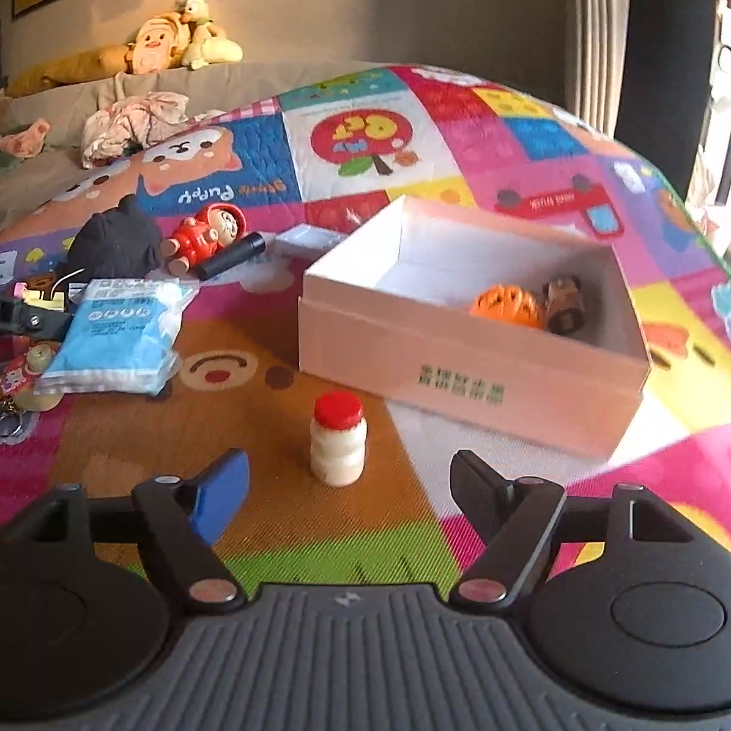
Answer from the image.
Okay, the small grey box seen at (305, 239) versus the orange ball seen at (504, 306): which one's closer to the camera? Answer in JSON.
=> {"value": "orange ball"}
I'm about to grab the red cap seen at (338, 409). How wide is it (mm)? Answer in JSON.
=> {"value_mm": 22}
Find which of the black cylinder seen at (232, 254) and the red cap seen at (338, 409) lies farther from the camera. Answer in JSON.
=> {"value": "black cylinder"}
From where this photo was taken, how far away is the packet seen at (115, 334) (mm)? Answer in JSON.
=> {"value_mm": 248}
Which one is closer to the lens, the pink box seen at (464, 358) or the brown toy seen at (565, 303), in this image? Answer in JSON.
=> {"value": "pink box"}
Distance of the colourful quilted mat seen at (232, 426) from the lens (mm)? Answer in JSON.
=> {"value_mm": 250}
